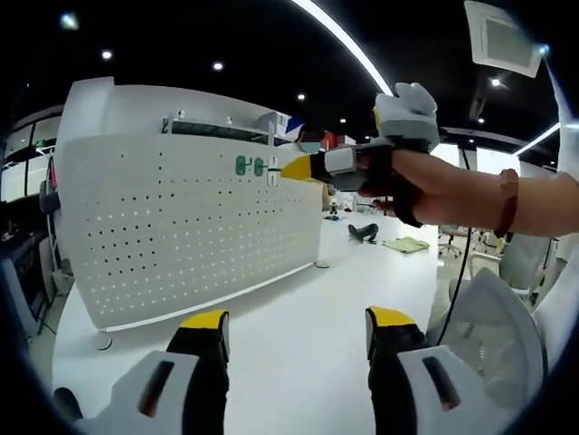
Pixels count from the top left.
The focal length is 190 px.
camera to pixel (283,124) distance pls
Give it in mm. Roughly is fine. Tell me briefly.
Approximately 2940 millimeters.
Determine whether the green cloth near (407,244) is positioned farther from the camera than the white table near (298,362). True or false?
True
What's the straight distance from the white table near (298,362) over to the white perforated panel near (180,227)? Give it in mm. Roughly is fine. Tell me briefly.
roughly 326 millimeters
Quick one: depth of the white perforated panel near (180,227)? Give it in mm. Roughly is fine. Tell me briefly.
Roughly 325 millimeters.
